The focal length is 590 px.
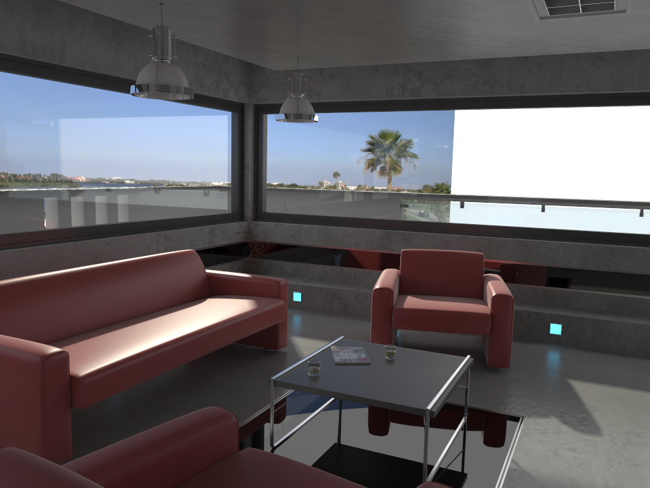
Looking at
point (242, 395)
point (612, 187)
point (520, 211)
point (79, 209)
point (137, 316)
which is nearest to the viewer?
point (242, 395)

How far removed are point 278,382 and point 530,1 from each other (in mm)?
2649

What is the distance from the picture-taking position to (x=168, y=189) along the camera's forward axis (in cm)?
642

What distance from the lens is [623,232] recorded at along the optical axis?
594cm

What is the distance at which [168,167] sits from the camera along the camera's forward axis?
6.39 metres

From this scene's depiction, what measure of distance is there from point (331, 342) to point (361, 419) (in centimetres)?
57

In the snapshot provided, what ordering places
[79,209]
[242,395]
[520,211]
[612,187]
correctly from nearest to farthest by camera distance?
[242,395]
[79,209]
[612,187]
[520,211]

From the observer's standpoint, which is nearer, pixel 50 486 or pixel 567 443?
pixel 50 486

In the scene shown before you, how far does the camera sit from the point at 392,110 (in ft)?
22.3

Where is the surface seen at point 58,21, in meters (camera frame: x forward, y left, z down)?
(4.84, 2.18, -1.82)

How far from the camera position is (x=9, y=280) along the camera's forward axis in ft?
12.5

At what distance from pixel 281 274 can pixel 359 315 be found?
52.5 inches

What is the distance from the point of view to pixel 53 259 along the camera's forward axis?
496 centimetres

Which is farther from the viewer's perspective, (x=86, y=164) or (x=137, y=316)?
(x=86, y=164)

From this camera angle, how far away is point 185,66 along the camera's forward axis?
20.6 ft

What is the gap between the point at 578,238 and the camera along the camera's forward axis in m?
6.07

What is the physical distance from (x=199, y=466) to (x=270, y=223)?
541 centimetres

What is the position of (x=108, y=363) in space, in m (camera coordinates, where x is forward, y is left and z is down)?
(3.37, 1.24, 0.68)

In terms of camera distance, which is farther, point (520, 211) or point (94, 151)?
point (520, 211)

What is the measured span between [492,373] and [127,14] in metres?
3.87

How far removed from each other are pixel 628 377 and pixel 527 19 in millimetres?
3006

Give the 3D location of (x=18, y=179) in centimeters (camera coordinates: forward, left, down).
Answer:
(478, 247, -52)

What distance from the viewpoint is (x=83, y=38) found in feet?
16.7
